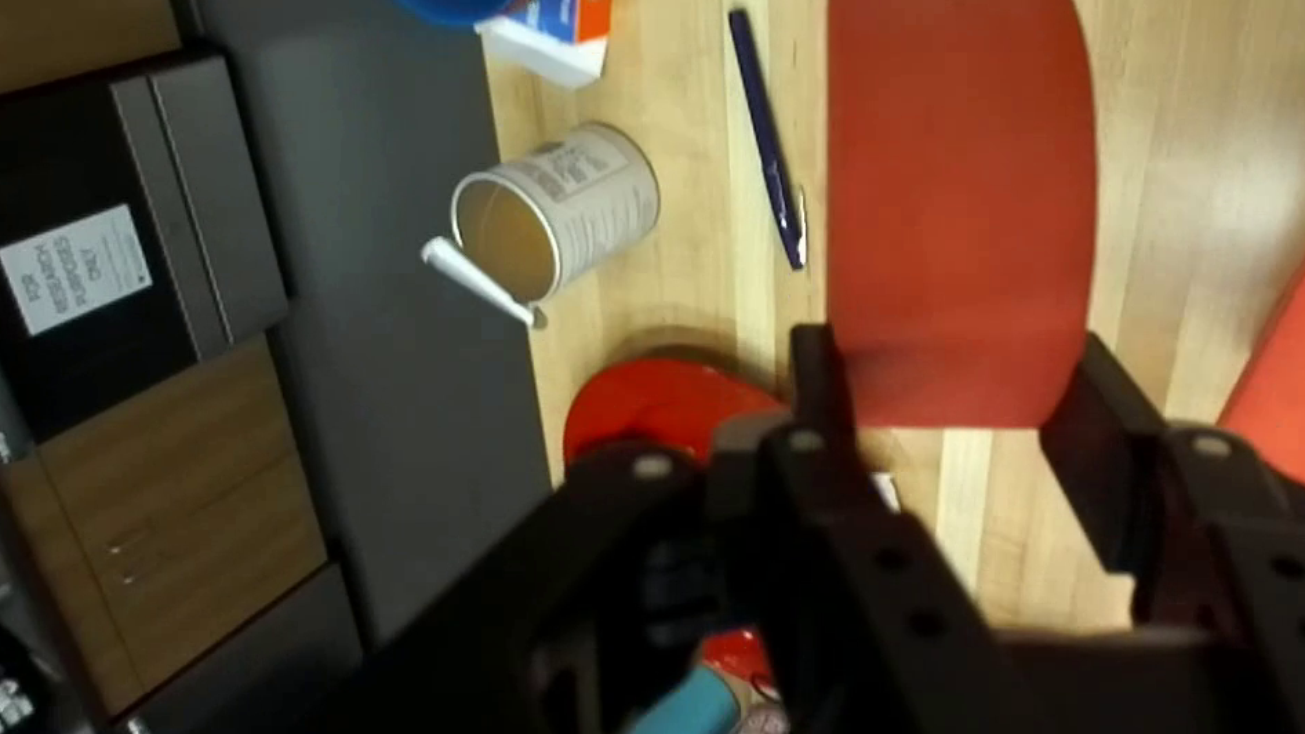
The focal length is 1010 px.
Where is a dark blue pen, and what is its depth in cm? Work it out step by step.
Position in the image: (789, 213)
Edges: (730, 11), (803, 266)
Apparent span = √((803 - 730)² + (266 - 11)²) = 265 px
True span ≈ 13.5 cm
Distance from the camera = focal length · true span / apparent span = 1010 · 13.5 / 265 = 51.5 cm
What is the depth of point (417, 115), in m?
2.230
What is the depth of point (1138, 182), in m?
0.429
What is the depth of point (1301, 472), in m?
0.325
